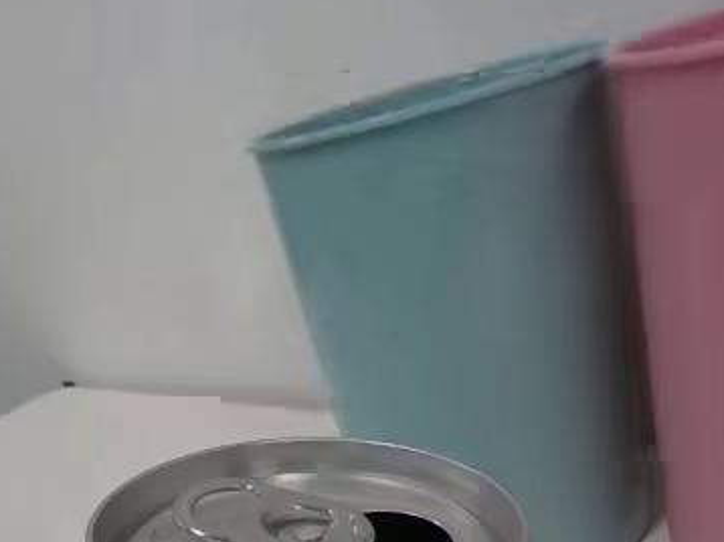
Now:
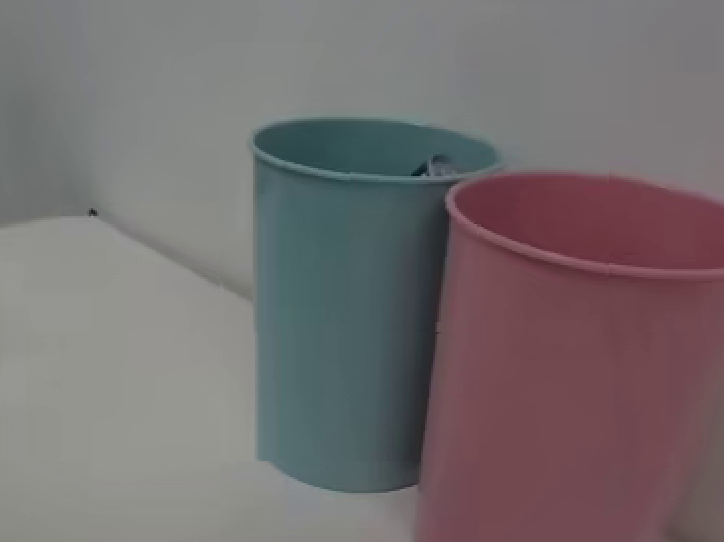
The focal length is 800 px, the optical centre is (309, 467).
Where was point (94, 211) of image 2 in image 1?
[67, 381]
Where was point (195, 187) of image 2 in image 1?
[171, 297]
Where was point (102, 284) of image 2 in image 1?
[100, 446]
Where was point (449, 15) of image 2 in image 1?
out of view
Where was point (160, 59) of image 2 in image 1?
[84, 171]
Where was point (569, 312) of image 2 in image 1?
out of view
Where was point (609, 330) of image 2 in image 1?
out of view
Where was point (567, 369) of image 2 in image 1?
out of view
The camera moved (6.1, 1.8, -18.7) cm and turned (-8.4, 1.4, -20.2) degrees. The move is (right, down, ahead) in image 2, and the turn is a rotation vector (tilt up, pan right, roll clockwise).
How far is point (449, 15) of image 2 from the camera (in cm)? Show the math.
Same point in image 1: out of view, so can't triangulate
Depth by eye: about 53.9 cm
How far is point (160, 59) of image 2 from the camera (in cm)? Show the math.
Same point in image 1: (84, 171)
Lens distortion: small
With the camera's turn undone = (84, 171) rotated by (8.4, -1.4, 20.2) degrees = (193, -41)
Shift in y = -41 - 59 = -100 px
Pixels from centre = -41 - 467 = -508 px
Depth = (focal length * move down - pixels from centre * move ahead) / shift = (800 * 1.8 - (-508) * (-18.7)) / (-100) = (1440 - 9499.6) / (-100) = -8059.6 / (-100) = 80.6 cm
